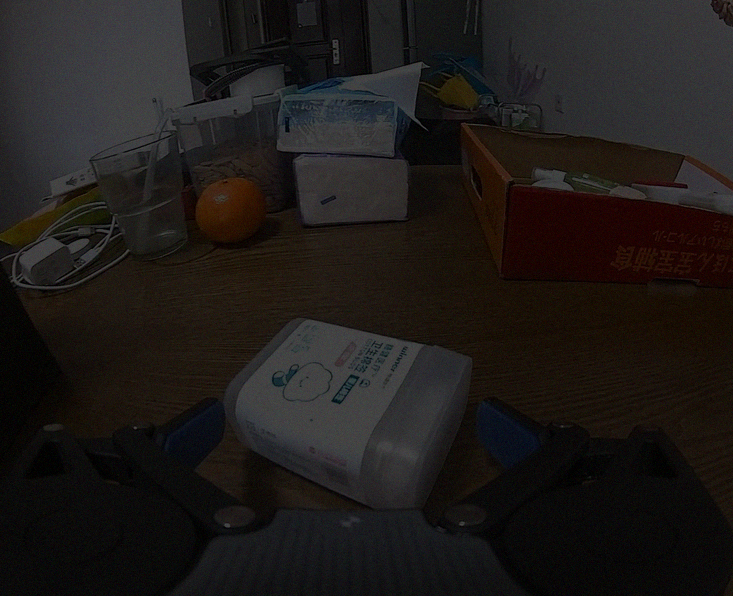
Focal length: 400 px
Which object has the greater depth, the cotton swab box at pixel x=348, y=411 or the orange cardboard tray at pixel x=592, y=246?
The orange cardboard tray is the more distant one.
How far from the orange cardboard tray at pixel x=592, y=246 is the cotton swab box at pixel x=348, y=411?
It's about 0.214 m.
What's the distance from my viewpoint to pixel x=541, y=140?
Approximately 0.411 m.
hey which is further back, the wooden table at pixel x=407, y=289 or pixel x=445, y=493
The wooden table at pixel x=407, y=289.
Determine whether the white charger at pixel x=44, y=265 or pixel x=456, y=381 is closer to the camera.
Pixel x=456, y=381, it seems.
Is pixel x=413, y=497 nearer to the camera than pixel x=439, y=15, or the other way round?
Should be pixel x=413, y=497.
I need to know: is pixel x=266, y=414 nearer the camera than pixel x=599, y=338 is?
Yes
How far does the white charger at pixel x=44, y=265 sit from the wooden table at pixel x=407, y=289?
That's roughly 0.344 m.
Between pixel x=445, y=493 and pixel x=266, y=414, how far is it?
Approximately 0.079 m.
